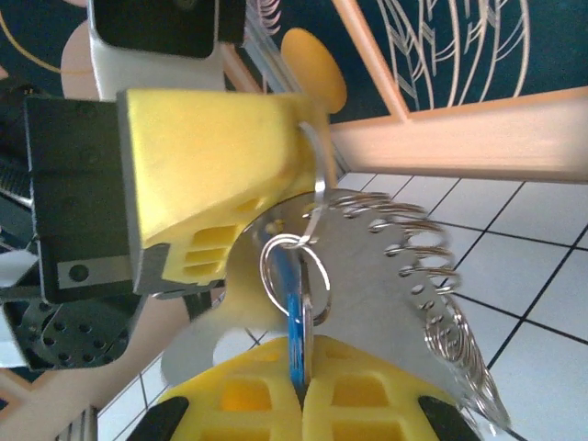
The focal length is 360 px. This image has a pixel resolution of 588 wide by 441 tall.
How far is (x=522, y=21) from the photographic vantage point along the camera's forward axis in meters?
0.380

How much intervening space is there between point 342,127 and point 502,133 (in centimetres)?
34.3

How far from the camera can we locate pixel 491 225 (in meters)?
0.463

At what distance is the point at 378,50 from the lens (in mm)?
553

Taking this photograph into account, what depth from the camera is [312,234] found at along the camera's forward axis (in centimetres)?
8.1

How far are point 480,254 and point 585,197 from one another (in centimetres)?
12.9

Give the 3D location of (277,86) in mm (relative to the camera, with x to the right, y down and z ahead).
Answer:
(-34, -295, 777)

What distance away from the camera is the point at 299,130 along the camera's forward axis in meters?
0.066

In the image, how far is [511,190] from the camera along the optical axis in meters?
0.490

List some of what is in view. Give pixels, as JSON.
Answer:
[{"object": "keyring", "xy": [265, 268]}]

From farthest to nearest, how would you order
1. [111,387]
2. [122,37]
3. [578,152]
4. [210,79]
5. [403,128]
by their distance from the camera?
[111,387]
[403,128]
[578,152]
[210,79]
[122,37]

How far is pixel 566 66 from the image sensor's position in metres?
0.380

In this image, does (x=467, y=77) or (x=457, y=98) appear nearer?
(x=467, y=77)

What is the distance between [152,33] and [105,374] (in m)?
0.757

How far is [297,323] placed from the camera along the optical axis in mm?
71

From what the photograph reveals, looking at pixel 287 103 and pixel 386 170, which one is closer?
pixel 287 103

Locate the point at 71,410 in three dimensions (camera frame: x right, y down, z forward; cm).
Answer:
(-42.9, 35.8, 69.2)

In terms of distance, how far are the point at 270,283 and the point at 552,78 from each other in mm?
464
